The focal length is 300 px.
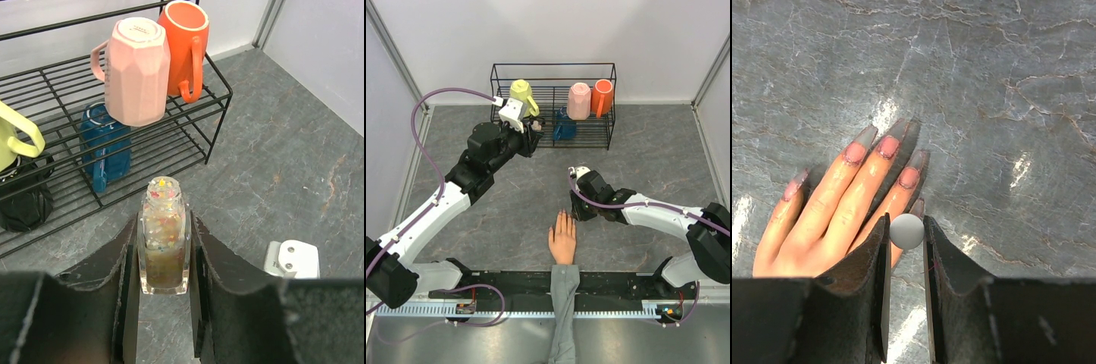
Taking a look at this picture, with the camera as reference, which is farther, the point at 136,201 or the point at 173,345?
the point at 136,201

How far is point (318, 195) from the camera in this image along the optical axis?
1.867 ft

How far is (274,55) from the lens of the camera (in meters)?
0.830

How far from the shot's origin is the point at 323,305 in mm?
33

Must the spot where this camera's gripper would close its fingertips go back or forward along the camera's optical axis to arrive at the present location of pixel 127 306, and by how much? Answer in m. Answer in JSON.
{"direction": "back", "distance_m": 0.064}

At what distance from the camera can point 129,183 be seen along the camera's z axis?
0.506m

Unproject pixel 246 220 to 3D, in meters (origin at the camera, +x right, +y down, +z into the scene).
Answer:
(0.110, 0.066, 0.513)

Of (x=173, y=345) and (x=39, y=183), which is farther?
(x=173, y=345)

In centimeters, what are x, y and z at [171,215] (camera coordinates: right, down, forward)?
(-0.4, 1.3, 11.8)

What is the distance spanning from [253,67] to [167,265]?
28.86 inches

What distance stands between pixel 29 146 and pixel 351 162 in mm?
608

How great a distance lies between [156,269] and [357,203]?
1.862 feet

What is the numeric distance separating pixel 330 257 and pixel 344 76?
17.47 inches

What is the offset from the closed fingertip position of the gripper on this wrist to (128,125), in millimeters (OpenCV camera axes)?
(-63, -94, 242)

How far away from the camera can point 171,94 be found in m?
0.441

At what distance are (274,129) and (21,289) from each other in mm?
661

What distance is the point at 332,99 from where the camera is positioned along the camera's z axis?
0.745 m

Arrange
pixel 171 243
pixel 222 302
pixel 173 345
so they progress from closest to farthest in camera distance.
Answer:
pixel 222 302
pixel 171 243
pixel 173 345

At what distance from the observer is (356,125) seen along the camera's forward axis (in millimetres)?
719

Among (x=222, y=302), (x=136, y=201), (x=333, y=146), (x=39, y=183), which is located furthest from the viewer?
(x=333, y=146)

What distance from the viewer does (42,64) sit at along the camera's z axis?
0.507 meters

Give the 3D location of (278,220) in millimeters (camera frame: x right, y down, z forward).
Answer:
(166, 67, 524)

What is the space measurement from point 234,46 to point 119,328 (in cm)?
85.0

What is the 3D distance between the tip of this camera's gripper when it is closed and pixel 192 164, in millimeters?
399

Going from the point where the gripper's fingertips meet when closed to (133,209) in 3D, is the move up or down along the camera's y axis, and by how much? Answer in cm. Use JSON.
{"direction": "down", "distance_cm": 2.6}

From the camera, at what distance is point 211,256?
0.095 metres

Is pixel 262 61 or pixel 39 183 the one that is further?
pixel 262 61
